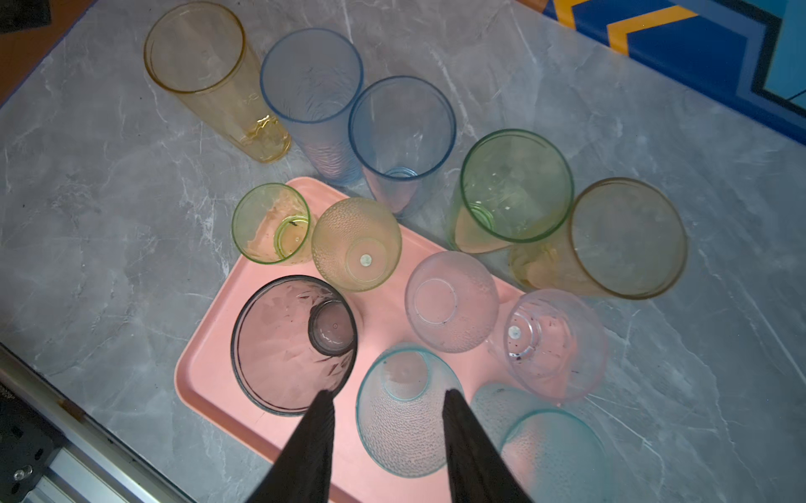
Image vertical correction to aim the gripper at the tall amber tumbler at 202,63 - Up
viewer distance to the tall amber tumbler at 202,63 - 10.8 in
the salmon-pink tray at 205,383 horizontal offset from tool tip - Left: 8.3 in
the tall amber tumbler at 202,63 lateral offset from the gripper axis - Left: 7.5 in
end effector to the salmon-pink tray axial - 6.0 in
